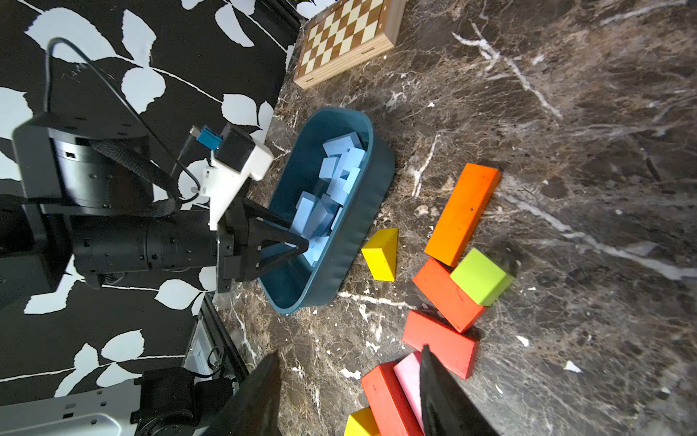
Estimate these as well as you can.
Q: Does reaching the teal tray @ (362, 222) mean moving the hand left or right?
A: right
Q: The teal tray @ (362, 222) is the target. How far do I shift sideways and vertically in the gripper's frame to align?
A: 1.8 centimeters right, 4.1 centimeters down
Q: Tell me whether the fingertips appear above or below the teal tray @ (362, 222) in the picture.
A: below
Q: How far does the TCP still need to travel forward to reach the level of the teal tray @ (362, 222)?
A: roughly 19.9 centimeters
